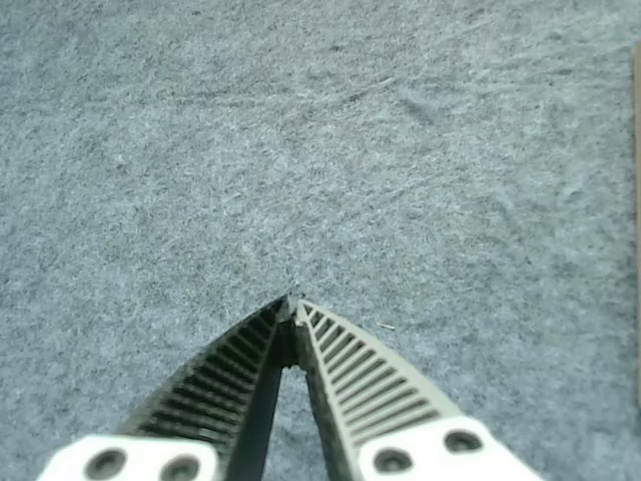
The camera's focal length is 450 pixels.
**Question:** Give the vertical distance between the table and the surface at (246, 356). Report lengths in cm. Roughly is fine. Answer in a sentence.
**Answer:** Its height is 5 cm.

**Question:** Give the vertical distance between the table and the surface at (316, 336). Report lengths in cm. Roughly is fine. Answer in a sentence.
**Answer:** It's 4 cm up.

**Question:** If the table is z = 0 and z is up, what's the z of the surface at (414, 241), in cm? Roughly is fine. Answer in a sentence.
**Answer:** It's 0 cm up.

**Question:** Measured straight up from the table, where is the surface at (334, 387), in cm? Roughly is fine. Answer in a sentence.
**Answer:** Its height is 6 cm.

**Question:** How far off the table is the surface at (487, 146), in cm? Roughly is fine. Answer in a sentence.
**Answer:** Its height is 0 cm.

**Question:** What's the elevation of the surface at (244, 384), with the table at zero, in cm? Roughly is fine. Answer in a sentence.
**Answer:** Its height is 6 cm.

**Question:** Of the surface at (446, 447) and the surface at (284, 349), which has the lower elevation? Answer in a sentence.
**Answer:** It's the surface at (284, 349).

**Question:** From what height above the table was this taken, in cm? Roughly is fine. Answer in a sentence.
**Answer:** The camera is at 15 cm.

